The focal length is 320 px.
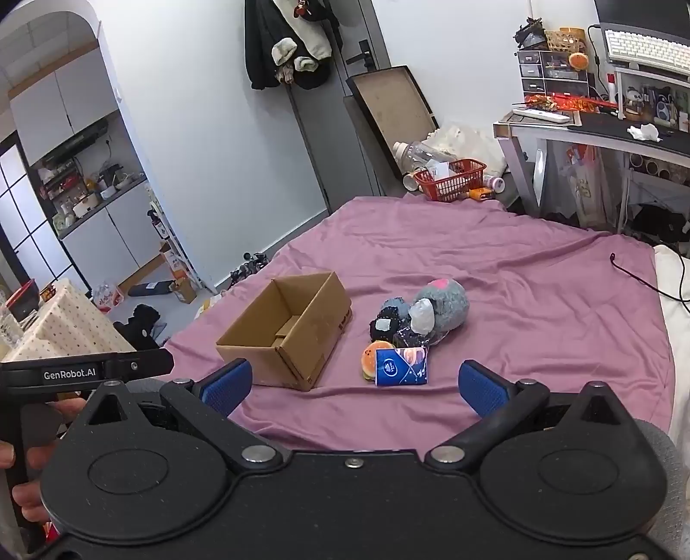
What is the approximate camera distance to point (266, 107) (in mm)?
1589

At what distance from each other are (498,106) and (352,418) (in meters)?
1.14

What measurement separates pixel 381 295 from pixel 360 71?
119.4cm

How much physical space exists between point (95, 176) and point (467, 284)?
3.07m

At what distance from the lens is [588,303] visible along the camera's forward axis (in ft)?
1.44

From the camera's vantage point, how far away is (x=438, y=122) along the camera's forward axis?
120.1cm

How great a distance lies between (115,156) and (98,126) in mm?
394

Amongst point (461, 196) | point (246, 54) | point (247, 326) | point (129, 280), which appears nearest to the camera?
point (247, 326)

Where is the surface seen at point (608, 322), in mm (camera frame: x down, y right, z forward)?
(59, 393, 382)

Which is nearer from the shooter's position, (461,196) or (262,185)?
(461,196)

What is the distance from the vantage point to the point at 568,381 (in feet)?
1.14

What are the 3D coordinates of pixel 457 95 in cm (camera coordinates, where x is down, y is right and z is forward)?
(-74.2, 40.2, 106.1)

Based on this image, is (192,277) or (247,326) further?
(192,277)

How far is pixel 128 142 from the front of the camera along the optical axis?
2.22m

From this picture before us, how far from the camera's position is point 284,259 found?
0.85 meters

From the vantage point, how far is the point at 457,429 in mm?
363

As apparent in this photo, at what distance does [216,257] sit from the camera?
5.485 feet

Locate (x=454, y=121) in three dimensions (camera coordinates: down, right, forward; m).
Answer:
(-0.664, 0.407, 1.149)

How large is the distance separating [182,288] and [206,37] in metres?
1.44

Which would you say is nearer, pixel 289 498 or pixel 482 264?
pixel 289 498

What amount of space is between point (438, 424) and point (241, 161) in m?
1.67

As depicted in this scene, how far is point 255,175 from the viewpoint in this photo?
66.64 inches

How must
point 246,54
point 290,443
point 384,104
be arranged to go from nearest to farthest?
point 290,443, point 384,104, point 246,54
